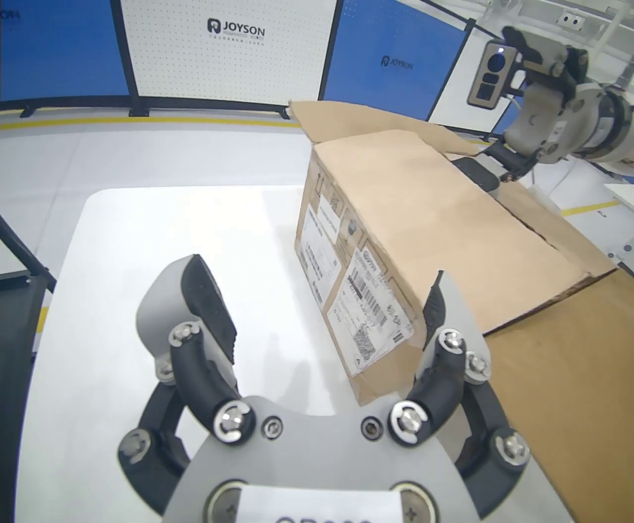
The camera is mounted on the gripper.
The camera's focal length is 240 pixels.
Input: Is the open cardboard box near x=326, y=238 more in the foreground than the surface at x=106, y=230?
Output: yes
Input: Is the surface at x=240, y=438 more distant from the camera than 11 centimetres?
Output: no
